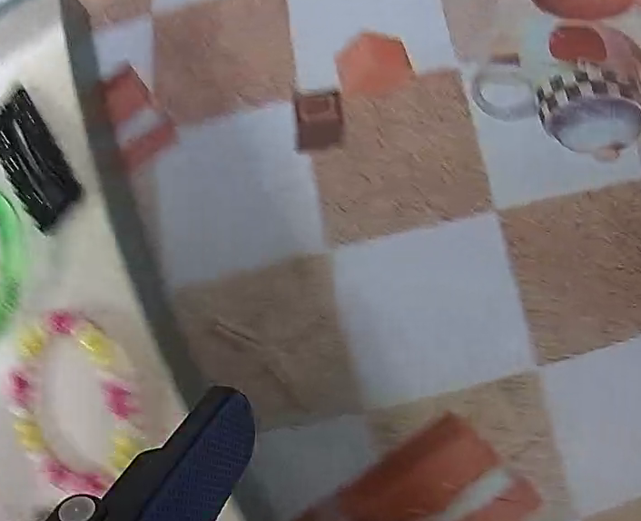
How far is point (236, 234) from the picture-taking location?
218mm

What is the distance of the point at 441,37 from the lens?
21.8 cm

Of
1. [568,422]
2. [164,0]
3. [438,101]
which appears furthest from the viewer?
[164,0]

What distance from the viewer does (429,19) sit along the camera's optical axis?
8.65 inches

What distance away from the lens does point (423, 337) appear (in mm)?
202

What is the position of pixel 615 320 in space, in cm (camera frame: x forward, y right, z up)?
(19.1, 11.1, -2.4)

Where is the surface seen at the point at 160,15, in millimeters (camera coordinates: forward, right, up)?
(240, -82, 110)

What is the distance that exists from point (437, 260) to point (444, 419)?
5.9 centimetres

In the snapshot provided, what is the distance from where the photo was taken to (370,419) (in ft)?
0.660

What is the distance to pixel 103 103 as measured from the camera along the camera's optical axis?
0.237m

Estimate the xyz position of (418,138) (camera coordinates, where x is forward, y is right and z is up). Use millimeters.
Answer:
(213, 37, 48)

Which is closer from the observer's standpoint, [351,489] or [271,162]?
[351,489]

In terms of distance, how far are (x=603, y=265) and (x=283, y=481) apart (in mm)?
149

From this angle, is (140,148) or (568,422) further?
(140,148)

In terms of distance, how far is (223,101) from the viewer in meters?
0.228

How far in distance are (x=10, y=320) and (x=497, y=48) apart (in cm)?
24.2

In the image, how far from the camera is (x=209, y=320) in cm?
21.5

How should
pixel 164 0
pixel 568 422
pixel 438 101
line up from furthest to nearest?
pixel 164 0 → pixel 438 101 → pixel 568 422

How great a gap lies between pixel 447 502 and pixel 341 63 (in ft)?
0.584

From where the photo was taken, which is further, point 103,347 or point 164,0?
point 164,0

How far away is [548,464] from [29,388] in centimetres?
21.5

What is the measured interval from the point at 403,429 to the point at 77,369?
0.439 feet

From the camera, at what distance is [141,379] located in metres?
0.211
